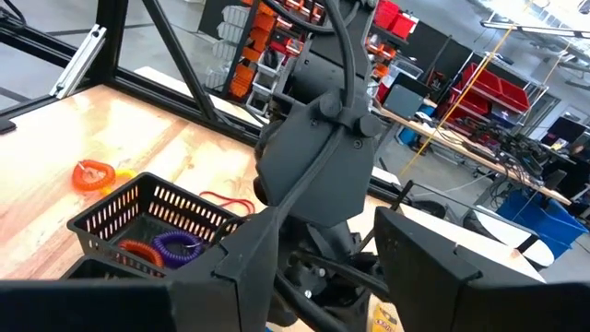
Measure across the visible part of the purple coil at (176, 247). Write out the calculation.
Actual span ~ 4.4 cm
Edge pixels: (161, 255), (196, 237)
Span in the image = sqrt((196 - 161)**2 + (255 - 237)**2) = 39 px
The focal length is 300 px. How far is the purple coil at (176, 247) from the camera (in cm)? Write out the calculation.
Distance from the camera = focal length * actual span / span in the image = 300 * 4.4 / 39 = 33.8 cm
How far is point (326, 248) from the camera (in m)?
0.21
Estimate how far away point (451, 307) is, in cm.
6.1
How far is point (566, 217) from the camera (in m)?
2.59
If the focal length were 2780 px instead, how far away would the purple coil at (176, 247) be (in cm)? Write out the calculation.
Distance from the camera = focal length * actual span / span in the image = 2780 * 4.4 / 39 = 313.6 cm
